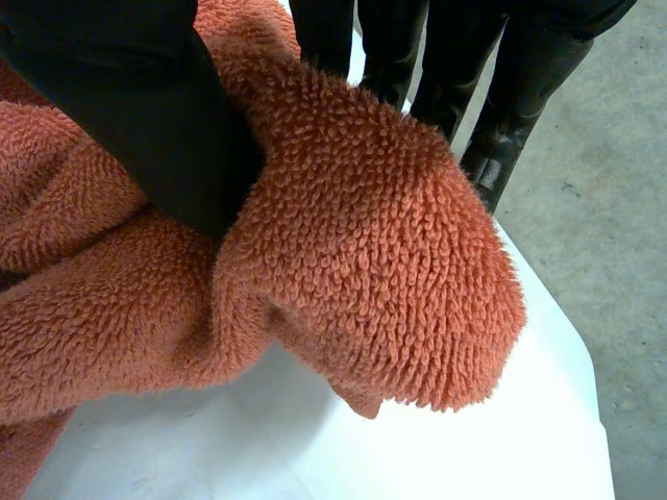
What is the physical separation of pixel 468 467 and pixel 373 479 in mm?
92

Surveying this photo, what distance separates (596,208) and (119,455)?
629 mm

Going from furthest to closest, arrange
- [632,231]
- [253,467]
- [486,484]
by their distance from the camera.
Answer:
[632,231]
[486,484]
[253,467]

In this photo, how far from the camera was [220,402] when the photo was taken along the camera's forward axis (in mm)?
173

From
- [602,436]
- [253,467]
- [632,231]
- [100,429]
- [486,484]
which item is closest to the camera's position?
[100,429]

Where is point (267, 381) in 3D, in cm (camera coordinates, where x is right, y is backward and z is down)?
(-3.0, -19.4, 6.4)

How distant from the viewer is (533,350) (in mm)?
450

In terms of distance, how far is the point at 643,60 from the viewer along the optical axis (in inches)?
19.41

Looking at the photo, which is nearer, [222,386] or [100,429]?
[100,429]

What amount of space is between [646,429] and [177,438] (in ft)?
2.496

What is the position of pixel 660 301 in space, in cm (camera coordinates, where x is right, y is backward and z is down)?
(46.1, -56.8, 7.7)

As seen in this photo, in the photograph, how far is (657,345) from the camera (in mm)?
588

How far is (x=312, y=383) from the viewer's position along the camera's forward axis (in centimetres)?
21.2

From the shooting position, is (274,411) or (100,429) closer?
(100,429)

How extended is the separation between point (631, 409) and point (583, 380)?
0.650ft

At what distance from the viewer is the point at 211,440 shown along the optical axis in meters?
0.162

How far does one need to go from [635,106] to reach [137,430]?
630 millimetres

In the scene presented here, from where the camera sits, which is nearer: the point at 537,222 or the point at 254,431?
the point at 254,431

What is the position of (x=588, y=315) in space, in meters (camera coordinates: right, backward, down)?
(0.392, -0.618, 0.104)

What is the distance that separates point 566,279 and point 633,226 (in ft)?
0.375

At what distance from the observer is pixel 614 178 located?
0.546 metres

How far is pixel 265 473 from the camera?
17.1cm

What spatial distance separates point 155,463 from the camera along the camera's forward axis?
0.476 feet
